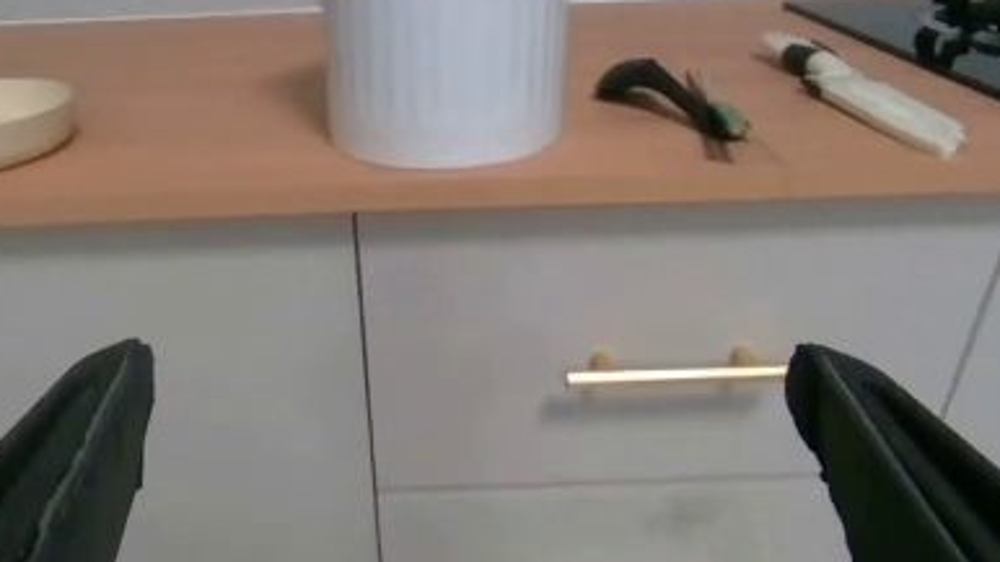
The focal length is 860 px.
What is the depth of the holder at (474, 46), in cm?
47.7
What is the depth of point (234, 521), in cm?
61.7
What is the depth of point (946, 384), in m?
0.57
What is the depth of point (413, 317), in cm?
52.4
